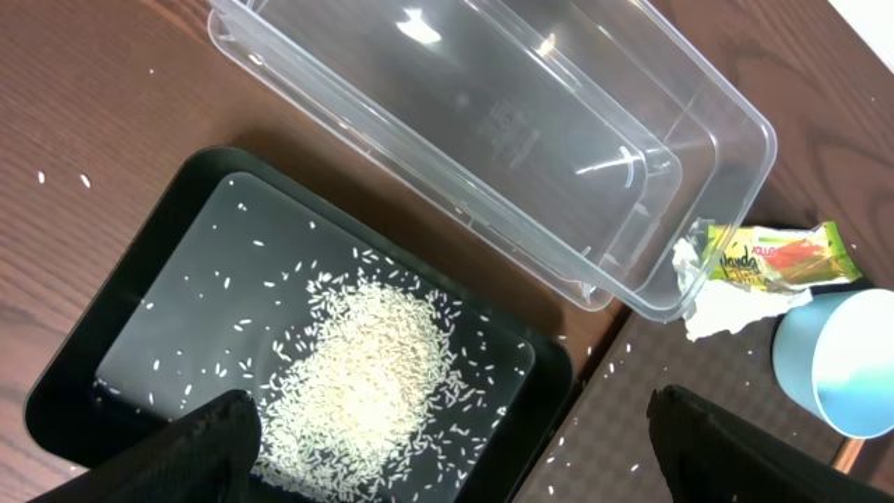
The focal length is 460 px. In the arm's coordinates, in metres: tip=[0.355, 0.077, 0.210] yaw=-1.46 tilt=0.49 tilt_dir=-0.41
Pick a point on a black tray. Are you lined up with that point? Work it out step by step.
Black tray: at (91, 414)
Going straight down, the gripper lands at: (364, 291)
Error right in the picture ≈ -0.159 m
Error up in the picture ≈ -0.071 m
Picture right, in the arm's axes = (cos(yaw), sin(yaw)) = (cos(-1.46), sin(-1.46)) = (0.111, -0.994)
Picture up, in the arm's axes = (-sin(yaw), cos(yaw)) = (0.994, 0.111)
Move = error right × picture right + error up × picture up = -0.159 × (0.111, -0.994) + (-0.071) × (0.994, 0.111) = (-0.088, 0.150) m
Goal = tip + move = (0.355, 0.077) + (-0.088, 0.150) = (0.267, 0.227) m
Distance to move = √((-0.088)² + 0.150²) = 0.174 m
Lined up (within 0.02 m)? 0.174 ≥ 0.02, so no
